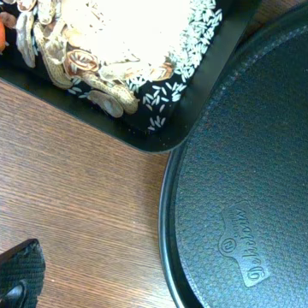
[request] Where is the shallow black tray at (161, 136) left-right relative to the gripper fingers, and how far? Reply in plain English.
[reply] The off-center distance of the shallow black tray at (161, 136) from the gripper centerline is 1.3 centimeters to the left.
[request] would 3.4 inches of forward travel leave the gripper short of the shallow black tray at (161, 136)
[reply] yes
